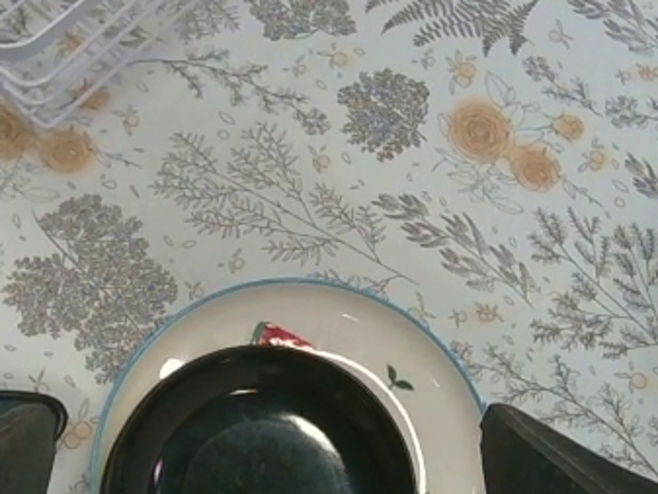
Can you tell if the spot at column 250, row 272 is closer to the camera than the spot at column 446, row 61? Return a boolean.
True
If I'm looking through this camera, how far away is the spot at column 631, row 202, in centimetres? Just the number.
48.7
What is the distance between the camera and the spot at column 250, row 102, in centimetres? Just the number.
47.7
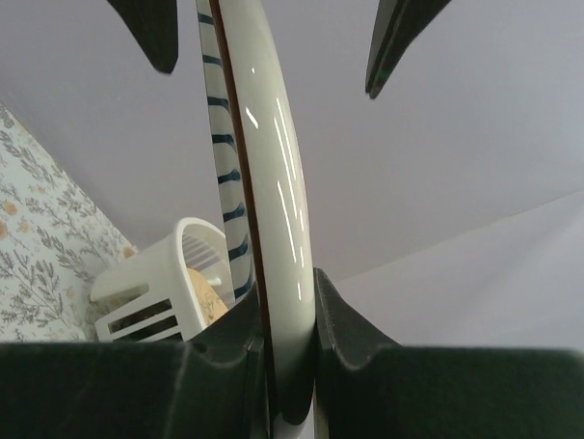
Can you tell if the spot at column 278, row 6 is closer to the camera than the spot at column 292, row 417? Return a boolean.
False
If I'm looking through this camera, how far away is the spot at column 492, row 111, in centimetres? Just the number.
68.9
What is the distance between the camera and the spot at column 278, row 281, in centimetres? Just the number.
8.1
